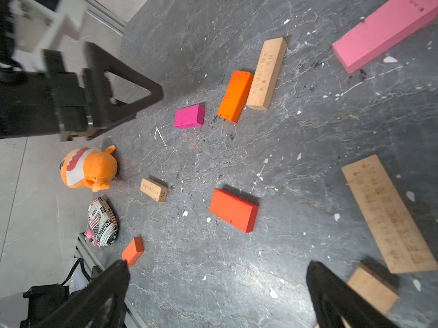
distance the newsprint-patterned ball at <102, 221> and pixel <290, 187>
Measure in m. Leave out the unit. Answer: 0.455
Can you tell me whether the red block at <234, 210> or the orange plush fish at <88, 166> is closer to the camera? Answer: red block
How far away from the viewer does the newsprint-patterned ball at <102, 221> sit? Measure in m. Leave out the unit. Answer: 0.451
